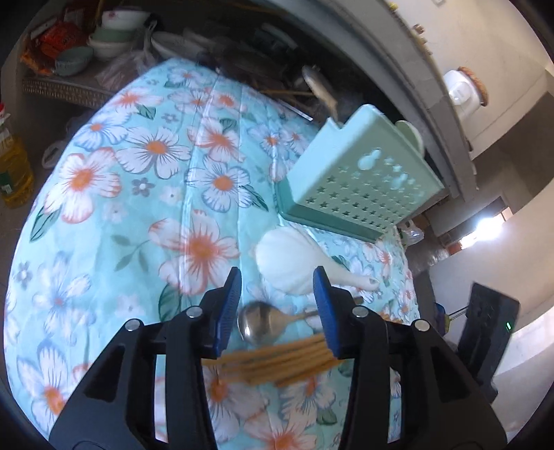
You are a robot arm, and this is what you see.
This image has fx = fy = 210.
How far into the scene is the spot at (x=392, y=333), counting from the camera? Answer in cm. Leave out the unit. 7
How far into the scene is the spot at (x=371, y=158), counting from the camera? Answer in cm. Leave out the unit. 18
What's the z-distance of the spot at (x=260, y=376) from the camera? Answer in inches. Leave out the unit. 5
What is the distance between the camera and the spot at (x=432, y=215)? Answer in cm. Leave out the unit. 391
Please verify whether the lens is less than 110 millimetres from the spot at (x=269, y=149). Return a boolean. false
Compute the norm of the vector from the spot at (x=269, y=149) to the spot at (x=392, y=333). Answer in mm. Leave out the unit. 244
